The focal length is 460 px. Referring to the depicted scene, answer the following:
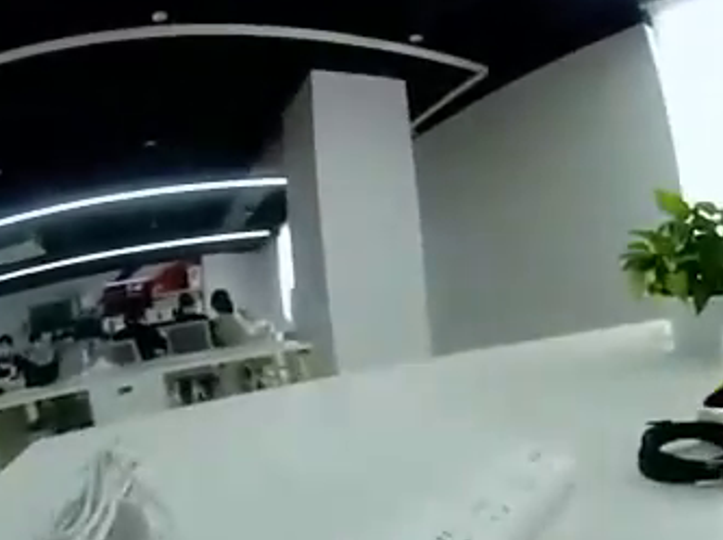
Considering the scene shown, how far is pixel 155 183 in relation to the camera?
4.250 meters

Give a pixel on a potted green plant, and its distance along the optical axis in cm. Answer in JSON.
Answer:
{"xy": [702, 254], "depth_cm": 74.6}

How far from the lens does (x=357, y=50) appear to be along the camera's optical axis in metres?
2.933

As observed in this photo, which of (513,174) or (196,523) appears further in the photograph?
(513,174)

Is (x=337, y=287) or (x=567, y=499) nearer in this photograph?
(x=567, y=499)

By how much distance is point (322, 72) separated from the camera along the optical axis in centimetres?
295.3

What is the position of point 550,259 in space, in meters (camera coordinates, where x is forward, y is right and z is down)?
(2.832, 1.215, -0.108)

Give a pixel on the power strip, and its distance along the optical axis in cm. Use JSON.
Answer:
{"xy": [457, 536], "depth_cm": 19.7}

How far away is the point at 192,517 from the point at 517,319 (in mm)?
3047

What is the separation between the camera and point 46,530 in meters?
0.238

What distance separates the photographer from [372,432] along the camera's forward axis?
538 millimetres

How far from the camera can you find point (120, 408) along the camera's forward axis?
1878mm

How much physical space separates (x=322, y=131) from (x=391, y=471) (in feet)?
9.031

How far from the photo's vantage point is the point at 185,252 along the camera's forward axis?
4947 millimetres

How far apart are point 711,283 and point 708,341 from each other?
0.120 metres

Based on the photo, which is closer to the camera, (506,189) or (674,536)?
(674,536)

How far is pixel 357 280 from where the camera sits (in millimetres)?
2871

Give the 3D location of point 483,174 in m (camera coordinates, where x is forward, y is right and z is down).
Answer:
(3.391, 0.894, -0.756)

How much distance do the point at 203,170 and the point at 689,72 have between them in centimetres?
411.6
